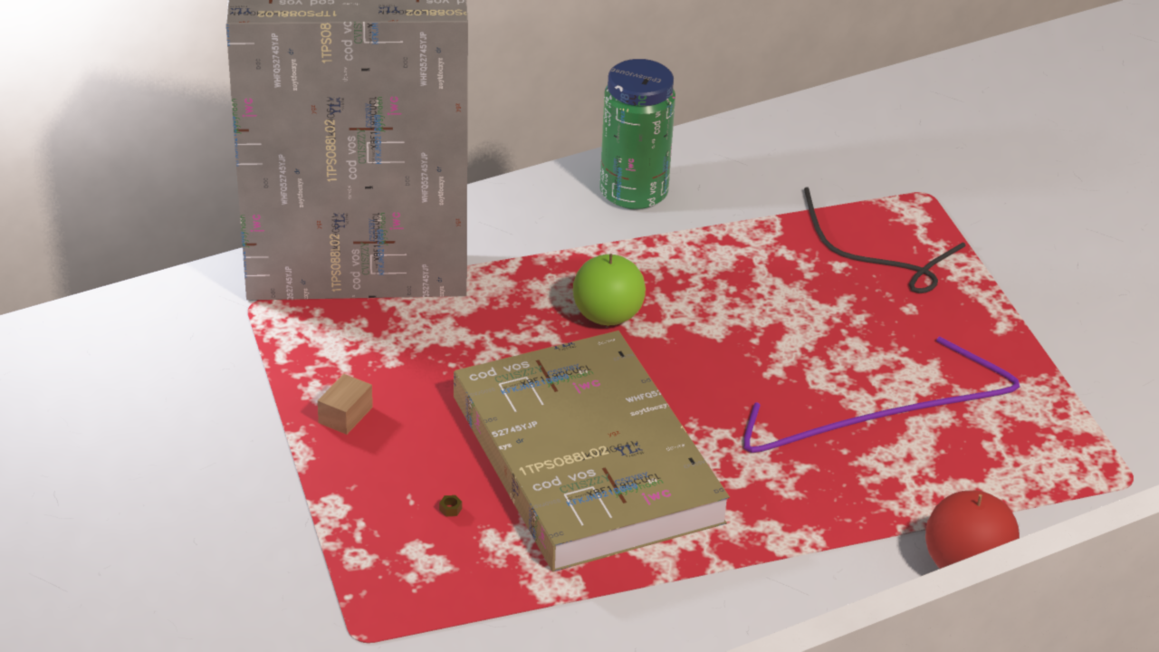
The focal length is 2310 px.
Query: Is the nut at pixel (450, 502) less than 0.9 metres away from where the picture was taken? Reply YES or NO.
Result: NO.
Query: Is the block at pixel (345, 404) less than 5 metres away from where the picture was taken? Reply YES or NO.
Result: YES.
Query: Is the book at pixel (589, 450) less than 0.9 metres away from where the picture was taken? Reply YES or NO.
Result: NO.
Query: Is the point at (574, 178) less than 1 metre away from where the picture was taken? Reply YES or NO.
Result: NO.
